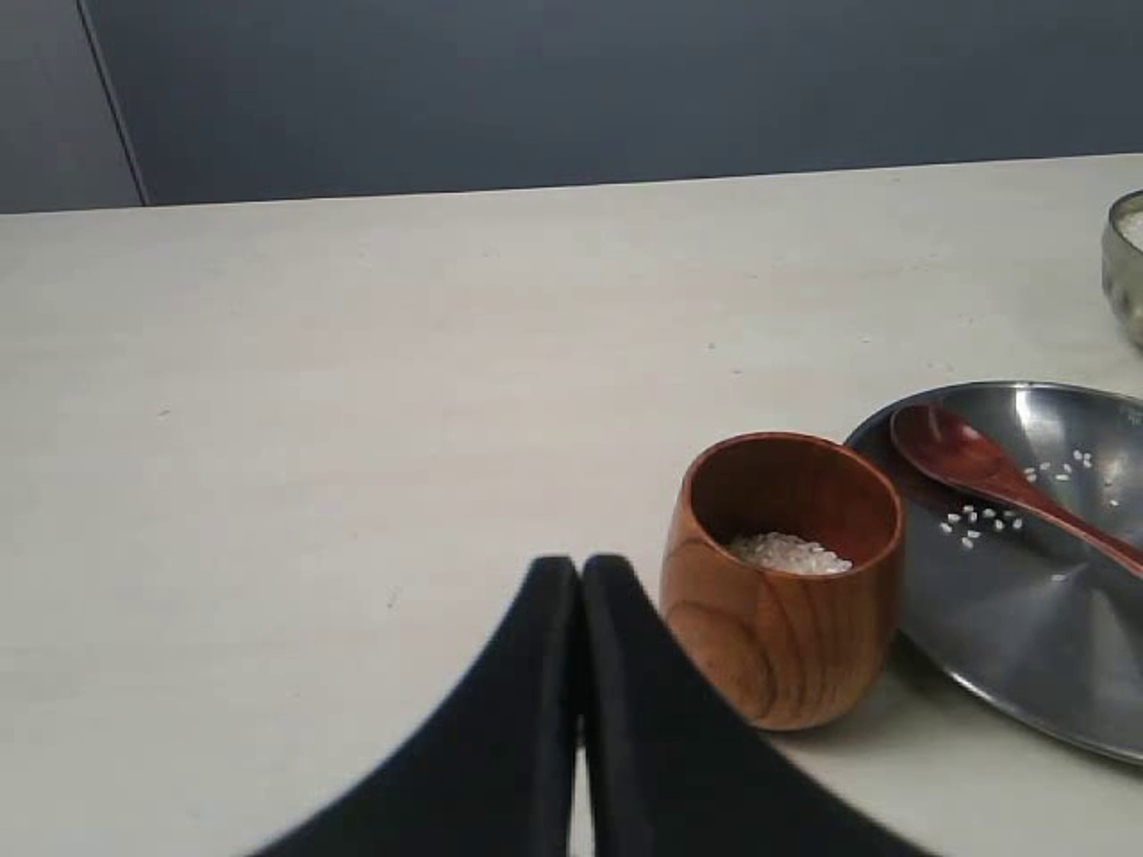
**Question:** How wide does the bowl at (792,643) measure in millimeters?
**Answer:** 70 millimetres

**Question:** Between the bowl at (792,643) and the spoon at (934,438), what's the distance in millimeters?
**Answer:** 187 millimetres

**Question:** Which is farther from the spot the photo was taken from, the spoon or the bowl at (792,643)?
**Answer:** the spoon

